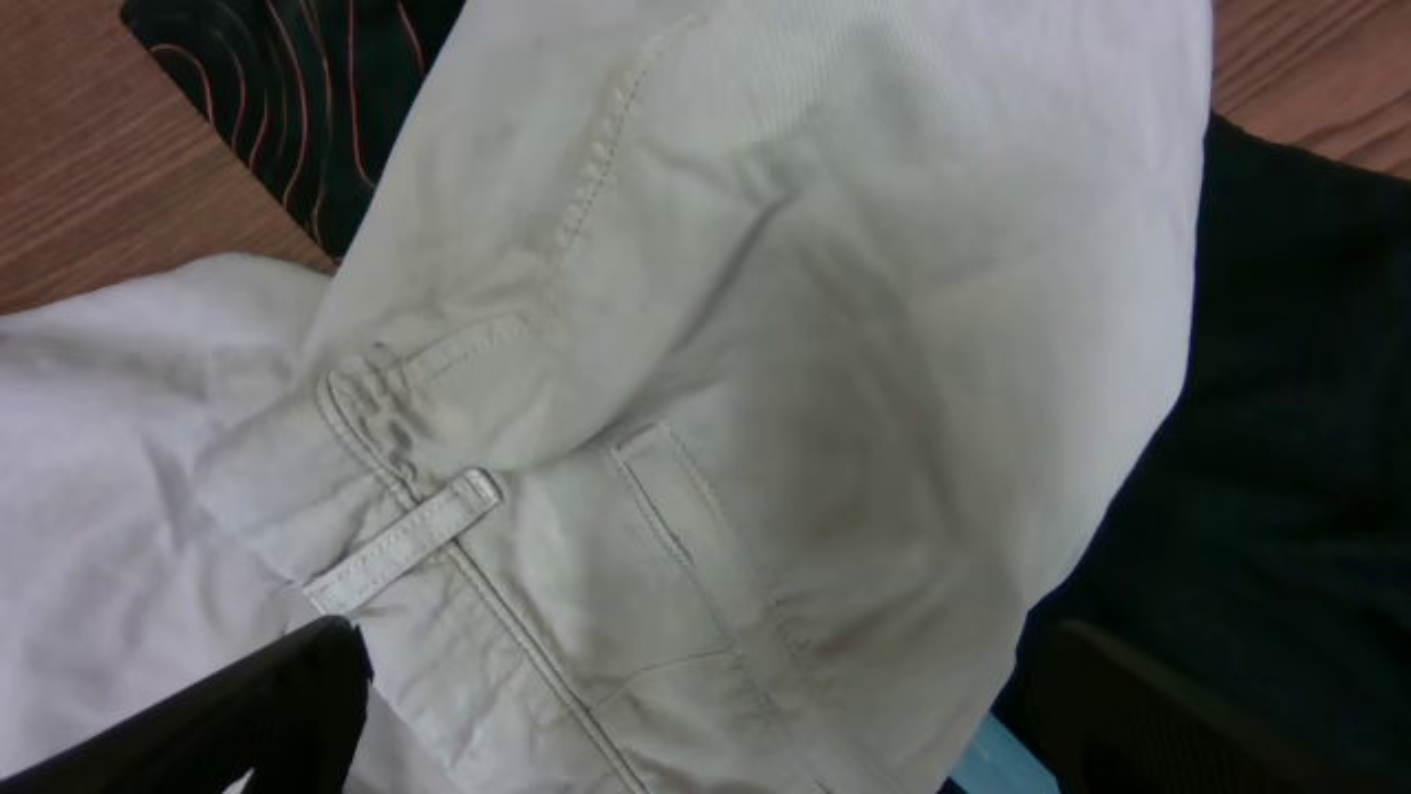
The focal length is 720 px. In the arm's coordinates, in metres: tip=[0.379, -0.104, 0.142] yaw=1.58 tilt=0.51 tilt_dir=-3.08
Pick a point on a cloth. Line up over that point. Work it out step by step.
Cloth: pixel (733, 367)
Spot straight below the gripper: (713, 534)
Gap right in the picture ≈ 0.005 m
Gap up in the picture ≈ 0.053 m
Picture right, in the arm's axes = (cos(yaw), sin(yaw)) = (cos(1.58), sin(1.58)) = (-0.009, 1.000)
Picture up, in the arm's axes = (-sin(yaw), cos(yaw)) = (-1.000, -0.009)
Move = gap right × picture right + gap up × picture up = 0.005 × (-0.009, 1.000) + 0.053 × (-1.000, -0.009) = (-0.053, 0.005) m
New position = tip + move = (0.379, -0.104) + (-0.053, 0.005) = (0.326, -0.099) m
Distance to move = √((-0.053)² + 0.005²) = 0.053 m
Lined up already (within 0.02 m)? 0.053 ≥ 0.02, so no
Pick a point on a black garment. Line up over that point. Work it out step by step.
Black garment: pixel (296, 69)
Spot straight below the gripper: (713, 534)
Gap right in the picture ≈ -0.157 m
Gap up in the picture ≈ 0.168 m
Picture right, in the arm's axes = (cos(yaw), sin(yaw)) = (cos(1.58), sin(1.58)) = (-0.009, 1.000)
Picture up, in the arm's axes = (-sin(yaw), cos(yaw)) = (-1.000, -0.009)
Move = gap right × picture right + gap up × picture up = -0.157 × (-0.009, 1.000) + 0.168 × (-1.000, -0.009) = (-0.167, -0.159) m
New position = tip + move = (0.379, -0.104) + (-0.167, -0.159) = (0.212, -0.263) m
Distance to move = √((-0.167)² + (-0.159)²) = 0.231 m
Lined up already (within 0.02 m)? 0.231 ≥ 0.02, so no
